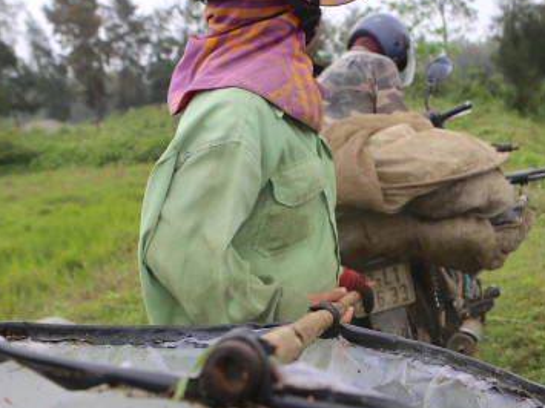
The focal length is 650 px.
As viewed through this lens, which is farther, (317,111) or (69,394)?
(317,111)

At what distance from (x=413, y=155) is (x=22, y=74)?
33.5 metres

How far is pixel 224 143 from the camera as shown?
1338 mm

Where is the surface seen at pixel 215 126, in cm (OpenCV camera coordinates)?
(-11, -16, 136)

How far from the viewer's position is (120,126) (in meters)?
24.0

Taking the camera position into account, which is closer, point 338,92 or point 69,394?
point 69,394

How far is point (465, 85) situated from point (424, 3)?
4197 millimetres

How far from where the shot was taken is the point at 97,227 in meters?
7.88

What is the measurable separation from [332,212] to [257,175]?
423 mm

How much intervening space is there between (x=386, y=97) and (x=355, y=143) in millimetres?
922

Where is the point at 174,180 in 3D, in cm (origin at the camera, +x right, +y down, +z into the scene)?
(-20, -5, 136)

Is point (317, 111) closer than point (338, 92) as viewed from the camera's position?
Yes

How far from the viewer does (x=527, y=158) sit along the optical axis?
8610 mm

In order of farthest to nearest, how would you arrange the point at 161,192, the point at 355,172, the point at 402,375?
the point at 355,172
the point at 161,192
the point at 402,375

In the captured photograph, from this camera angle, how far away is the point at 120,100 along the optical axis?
3580 centimetres

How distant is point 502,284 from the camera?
4.45 metres

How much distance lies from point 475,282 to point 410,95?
12.9 m

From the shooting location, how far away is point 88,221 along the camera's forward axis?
8386mm

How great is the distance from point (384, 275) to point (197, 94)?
132 cm

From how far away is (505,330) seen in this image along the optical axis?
351 centimetres

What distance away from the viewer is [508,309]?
3874mm

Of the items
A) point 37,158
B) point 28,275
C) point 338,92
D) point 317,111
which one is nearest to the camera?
point 317,111

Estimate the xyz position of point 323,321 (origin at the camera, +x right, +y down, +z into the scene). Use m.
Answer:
(0.08, 0.18, 1.00)
